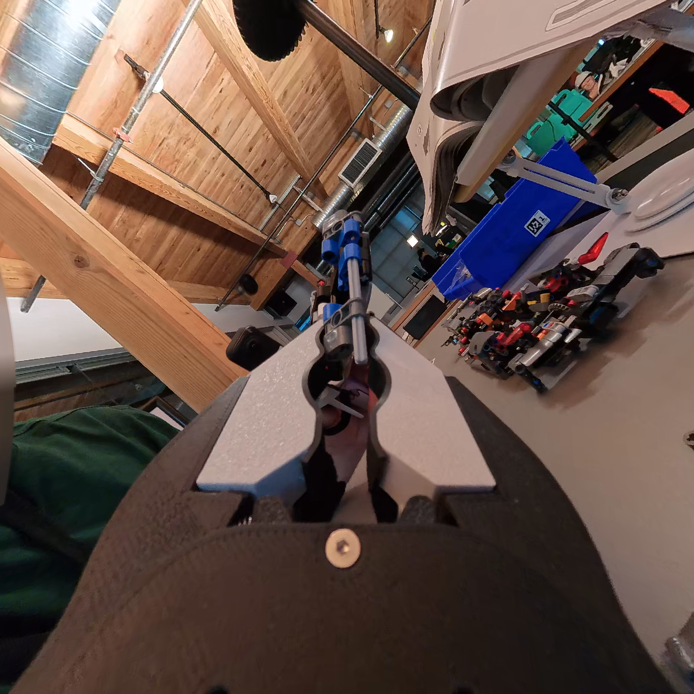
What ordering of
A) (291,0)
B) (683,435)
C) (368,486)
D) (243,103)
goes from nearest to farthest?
(683,435) < (368,486) < (291,0) < (243,103)

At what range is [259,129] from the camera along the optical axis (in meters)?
3.446

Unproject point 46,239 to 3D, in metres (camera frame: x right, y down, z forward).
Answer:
(-0.877, -0.314, 0.850)

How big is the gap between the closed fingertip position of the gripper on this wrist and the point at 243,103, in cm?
398.2

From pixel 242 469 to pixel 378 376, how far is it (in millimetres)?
54

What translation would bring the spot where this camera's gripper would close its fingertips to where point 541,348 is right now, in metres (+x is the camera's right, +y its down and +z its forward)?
(0.142, 0.016, 0.062)

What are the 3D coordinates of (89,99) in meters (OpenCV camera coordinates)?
(-1.811, -1.735, 2.045)

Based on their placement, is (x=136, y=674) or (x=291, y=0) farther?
(x=291, y=0)

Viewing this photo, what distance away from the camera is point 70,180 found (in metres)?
2.274

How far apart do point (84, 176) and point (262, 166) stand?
214.7 centimetres

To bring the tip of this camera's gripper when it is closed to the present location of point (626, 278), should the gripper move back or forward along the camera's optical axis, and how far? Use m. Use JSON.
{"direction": "forward", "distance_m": 0.051}

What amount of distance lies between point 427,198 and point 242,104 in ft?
11.892

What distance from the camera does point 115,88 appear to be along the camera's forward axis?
2.121 meters

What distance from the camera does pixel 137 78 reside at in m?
2.177

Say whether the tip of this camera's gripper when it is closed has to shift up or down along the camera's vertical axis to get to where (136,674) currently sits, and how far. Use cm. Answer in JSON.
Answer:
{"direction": "down", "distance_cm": 5.7}

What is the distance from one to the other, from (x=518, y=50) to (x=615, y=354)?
0.202 metres

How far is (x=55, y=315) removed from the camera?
2326 mm

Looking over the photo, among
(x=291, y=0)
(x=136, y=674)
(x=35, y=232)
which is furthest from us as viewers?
(x=291, y=0)

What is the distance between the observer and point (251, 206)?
14.263 ft

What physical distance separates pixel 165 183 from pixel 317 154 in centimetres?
295.0

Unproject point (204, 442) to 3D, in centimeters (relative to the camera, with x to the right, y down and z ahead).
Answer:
(-3.5, 2.3, 7.2)

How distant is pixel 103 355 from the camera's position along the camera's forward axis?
239.1cm

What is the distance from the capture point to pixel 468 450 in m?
0.071

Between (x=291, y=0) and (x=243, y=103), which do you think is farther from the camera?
(x=243, y=103)

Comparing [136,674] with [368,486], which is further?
[368,486]

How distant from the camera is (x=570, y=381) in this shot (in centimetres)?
21.1

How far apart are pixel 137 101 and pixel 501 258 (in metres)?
2.440
